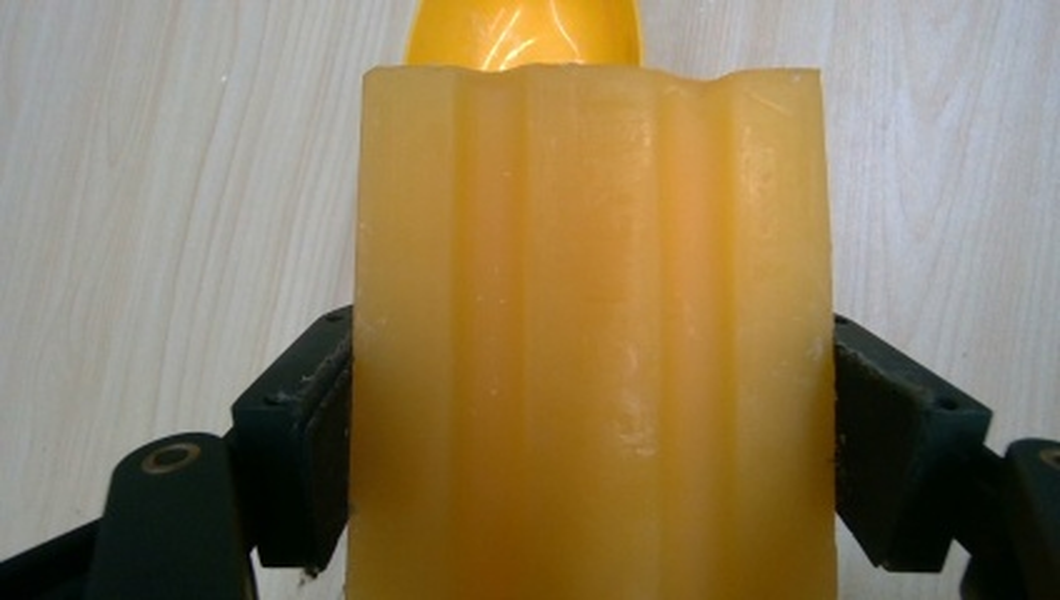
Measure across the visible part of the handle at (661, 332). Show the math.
Real size ≈ 6.6 cm
Edge pixels: (356, 332), (833, 332)
Size in the image = 833 − 356 = 477 px
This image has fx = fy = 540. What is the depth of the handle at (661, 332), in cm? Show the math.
Depth = focal length × real size ÷ size in the image = 540 × 6.6 ÷ 477 = 7.5 cm
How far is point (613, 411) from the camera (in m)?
0.07
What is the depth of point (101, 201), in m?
0.26
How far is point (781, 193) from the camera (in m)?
0.07
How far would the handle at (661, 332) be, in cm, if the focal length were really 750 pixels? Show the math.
Depth = focal length × real size ÷ size in the image = 750 × 6.6 ÷ 477 = 10.4 cm
